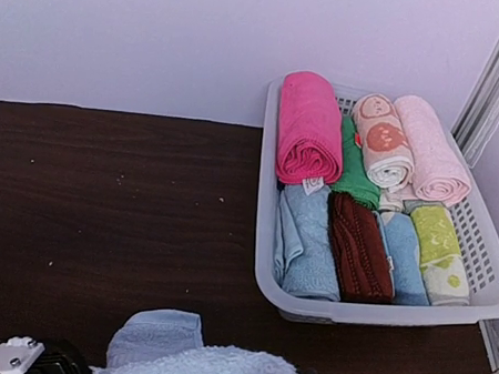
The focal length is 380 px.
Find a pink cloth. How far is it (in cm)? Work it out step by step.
Pixel: (309, 152)
Edges: (278, 128), (340, 128)
Apparent size = 340 - 278 = 62 px
Real size ≈ 7.0 cm
Distance = focal length * real size / apparent size = 380 * 7.0 / 62 = 42.9 cm
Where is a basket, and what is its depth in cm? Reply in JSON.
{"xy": [492, 290], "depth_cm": 34.1}
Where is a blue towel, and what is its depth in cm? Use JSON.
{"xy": [398, 232], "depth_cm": 40.7}
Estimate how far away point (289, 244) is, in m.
0.34
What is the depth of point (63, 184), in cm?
43.2
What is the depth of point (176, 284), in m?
0.38
